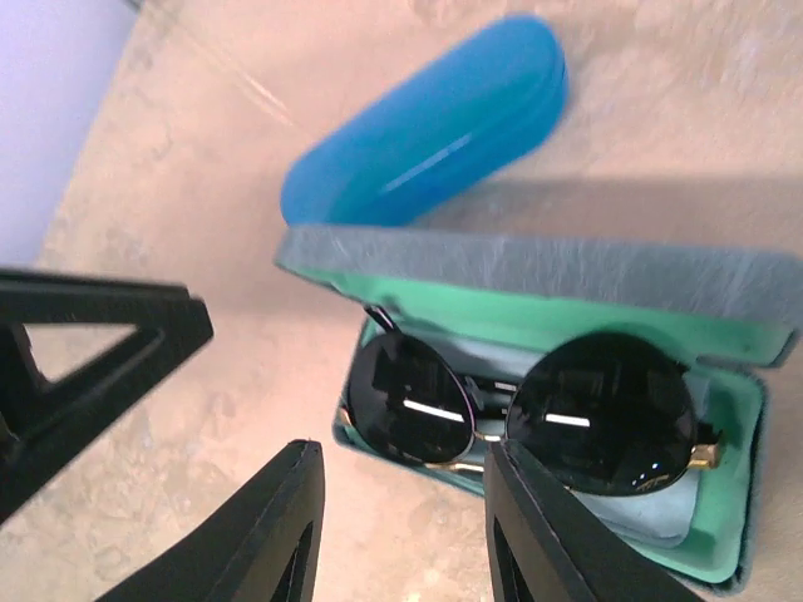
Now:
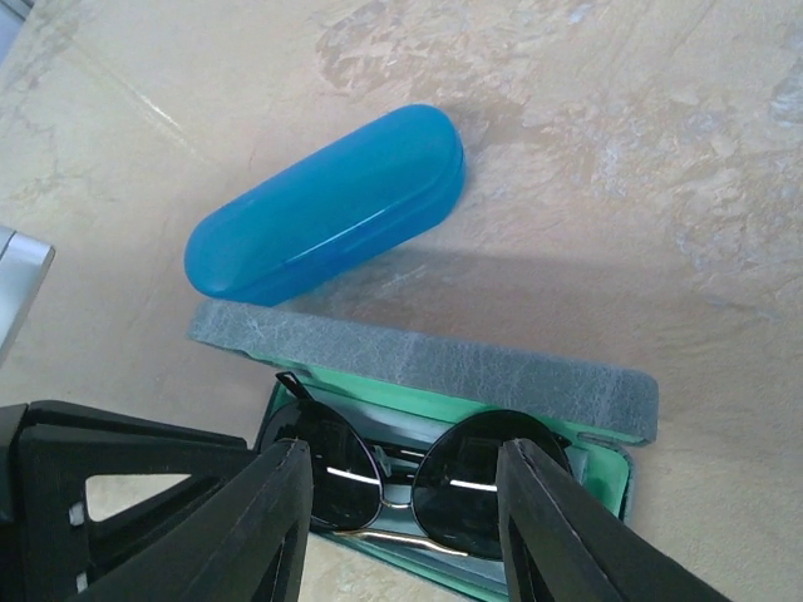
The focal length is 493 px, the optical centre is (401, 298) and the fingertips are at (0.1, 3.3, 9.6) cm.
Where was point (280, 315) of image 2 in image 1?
[364, 232]
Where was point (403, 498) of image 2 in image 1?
[497, 431]
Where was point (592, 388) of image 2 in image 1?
[719, 273]
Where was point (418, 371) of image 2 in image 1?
[509, 273]
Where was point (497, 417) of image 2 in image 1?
[598, 342]
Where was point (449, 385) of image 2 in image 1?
[545, 284]
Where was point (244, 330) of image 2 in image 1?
[329, 251]
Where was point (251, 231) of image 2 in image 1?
[343, 166]
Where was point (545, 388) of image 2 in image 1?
[659, 277]
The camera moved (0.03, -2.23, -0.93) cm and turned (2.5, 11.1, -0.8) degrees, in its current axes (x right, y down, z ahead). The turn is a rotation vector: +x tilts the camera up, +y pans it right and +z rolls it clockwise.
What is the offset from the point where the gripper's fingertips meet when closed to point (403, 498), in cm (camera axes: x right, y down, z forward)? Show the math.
In image 1: (497, 431)
Lens distortion: small
Without the rotation = (497, 431) rotated by (-2.5, -11.1, 0.8) degrees = (399, 452)
Disparity in y = 452 - 498 = -46 px
Pixels from centre = 452 - 298 = 154 px
Depth = (focal length · move down - pixels from centre · move ahead) / disparity = (493 · (-2.23) - 154 · (-0.93)) / (-46) = (-1099.39 - (-143.22)) / (-46) = -956.17 / (-46) = 20.8 cm
Right of the camera = (x - centre x) · depth / focal length = (403 - 401) · 20.8 / 493 = 0.1 cm
Down from the camera = (y - centre y) · depth / focal length = (498 - 298) · 20.8 / 493 = 8.4 cm
Offset = (right, down, depth) - fingertips = (0.1, 8.4, 20.8) - (0.1, 3.3, 9.6) = (0.0, 5.1, 11.2) cm
Between the fingers? no
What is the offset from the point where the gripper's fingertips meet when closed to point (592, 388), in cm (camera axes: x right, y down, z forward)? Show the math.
In image 1: (719, 273)
Lens distortion: small
Without the rotation = (719, 273) rotated by (-2.5, -11.1, 0.8) degrees = (597, 299)
Disparity in y = 299 - 388 = -89 px
Pixels from centre = 299 - 298 = 1 px
Depth = (focal length · move down - pixels from centre · move ahead) / disparity = (493 · (-2.23) - 1 · (-0.93)) / (-89) = (-1099.39 - (-0.93)) / (-89) = -1098.46 / (-89) = 12.3 cm
Right of the camera = (x - centre x) · depth / focal length = (592 - 401) · 12.3 / 493 = 4.8 cm
Down from the camera = (y - centre y) · depth / focal length = (388 - 298) · 12.3 / 493 = 2.2 cm
Offset = (right, down, depth) - fingertips = (4.8, 2.2, 12.3) - (0.1, 3.3, 9.6) = (4.7, -1.1, 2.7) cm
Between the fingers? no
